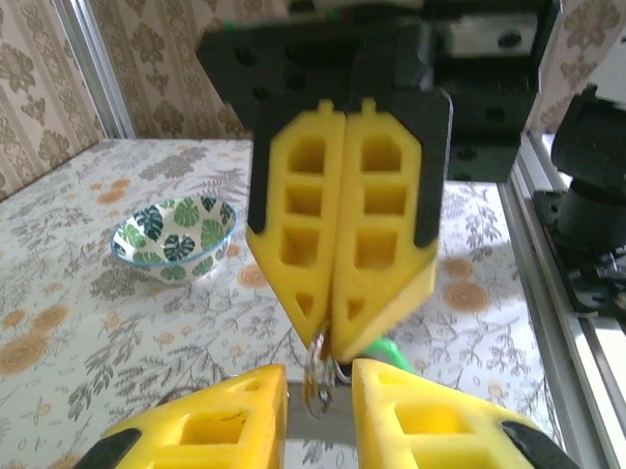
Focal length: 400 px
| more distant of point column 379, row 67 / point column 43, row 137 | Point column 43, row 137. |
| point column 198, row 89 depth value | 74.7 cm. |
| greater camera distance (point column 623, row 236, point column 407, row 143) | Point column 623, row 236. |
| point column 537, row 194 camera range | 47.6 cm. |
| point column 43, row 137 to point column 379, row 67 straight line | 75.5 cm. |
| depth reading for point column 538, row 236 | 42.7 cm. |
